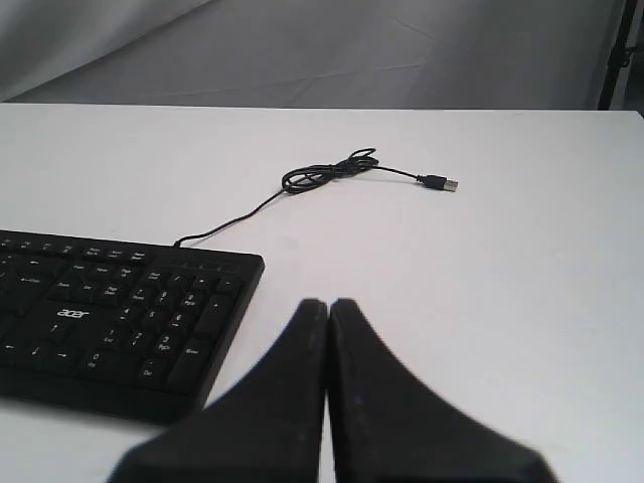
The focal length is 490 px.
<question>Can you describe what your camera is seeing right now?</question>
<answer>I see a white tabletop with part of a black keyboard on the left and its black cord bundled up toward the back, ending in a USB plug. A plain grey surface stands behind the table. A dark pointed shape, probably part of my gripper, sticks up from the bottom edge.</answer>
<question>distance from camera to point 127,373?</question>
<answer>About 29.9cm.</answer>
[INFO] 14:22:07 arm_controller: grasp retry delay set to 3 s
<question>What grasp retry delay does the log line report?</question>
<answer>The log line reports a grasp retry delay of 3 s.</answer>
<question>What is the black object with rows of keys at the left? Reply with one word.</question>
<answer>Keyboard</answer>
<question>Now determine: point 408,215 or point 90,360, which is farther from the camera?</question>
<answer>Point 408,215.</answer>
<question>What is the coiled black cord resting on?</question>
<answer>It is resting on the white tabletop.</answer>
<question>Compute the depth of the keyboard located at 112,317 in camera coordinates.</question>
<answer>About 33.4cm.</answer>
